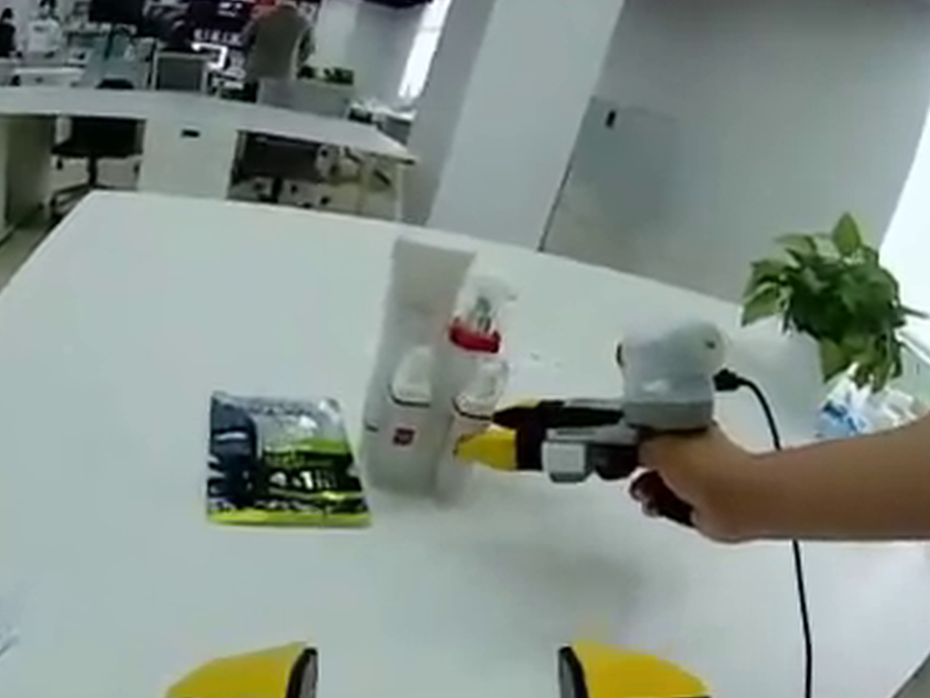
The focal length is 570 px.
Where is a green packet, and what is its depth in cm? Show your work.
Location: (281, 462)
Opposite edges: (208, 459), (354, 459)
Apparent span = 354 − 208 = 146 px
Actual span ≈ 11.5 cm
Depth = focal length × actual span / apparent span = 570 × 11.5 / 146 = 44.9 cm
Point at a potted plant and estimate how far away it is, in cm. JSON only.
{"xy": [826, 287], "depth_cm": 83.4}
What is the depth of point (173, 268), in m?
0.691
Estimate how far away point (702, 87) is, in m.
2.685
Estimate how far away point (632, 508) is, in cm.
51.0
